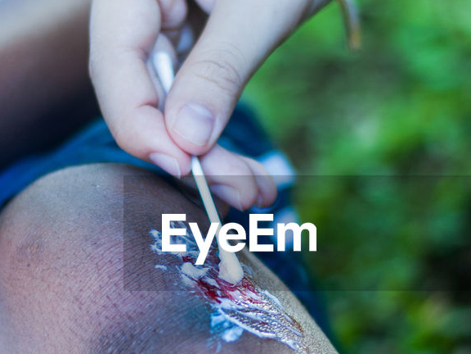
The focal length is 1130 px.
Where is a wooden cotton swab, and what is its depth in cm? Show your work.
Pixel: (197, 172)
Edge pixels: (155, 44), (235, 283)
Apparent span = √((235 − 155)² + (283 − 44)²) = 252 px
Real span ≈ 7.0 cm
Distance from the camera = focal length × real span / apparent span = 1130 × 7.0 / 252 = 31.4 cm
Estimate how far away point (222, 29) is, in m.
0.324
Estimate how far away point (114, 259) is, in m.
0.308
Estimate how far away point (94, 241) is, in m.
0.313
